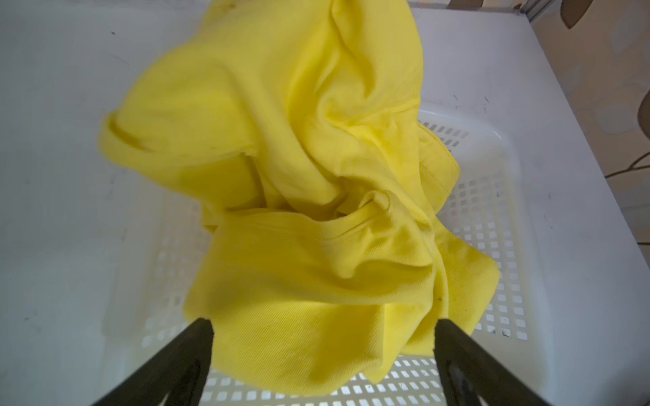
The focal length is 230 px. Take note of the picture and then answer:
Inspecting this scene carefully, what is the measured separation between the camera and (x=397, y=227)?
161 millimetres

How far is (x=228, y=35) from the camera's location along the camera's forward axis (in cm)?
11.1

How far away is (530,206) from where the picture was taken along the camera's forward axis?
0.375 metres

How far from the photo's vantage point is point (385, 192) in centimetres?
16.5

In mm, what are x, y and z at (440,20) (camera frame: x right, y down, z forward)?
(224, -327, 437)

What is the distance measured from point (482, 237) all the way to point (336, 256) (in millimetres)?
210

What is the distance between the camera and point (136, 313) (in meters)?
0.142

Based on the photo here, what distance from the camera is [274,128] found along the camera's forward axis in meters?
0.139

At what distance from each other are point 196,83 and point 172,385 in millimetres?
120

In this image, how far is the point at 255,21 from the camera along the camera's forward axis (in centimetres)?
11.8

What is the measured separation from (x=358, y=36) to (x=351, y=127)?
0.227ft

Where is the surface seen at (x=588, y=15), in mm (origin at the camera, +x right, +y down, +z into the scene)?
(597, -393, 510)

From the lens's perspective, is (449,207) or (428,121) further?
(449,207)

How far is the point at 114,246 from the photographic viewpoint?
9.09 inches

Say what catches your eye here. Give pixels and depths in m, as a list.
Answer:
- trousers [309,197]: 0.189 m
- white basket [492,218]: 0.263 m

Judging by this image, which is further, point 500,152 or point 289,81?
point 500,152

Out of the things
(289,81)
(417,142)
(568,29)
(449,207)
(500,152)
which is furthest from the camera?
(568,29)

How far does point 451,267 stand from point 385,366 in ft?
0.434
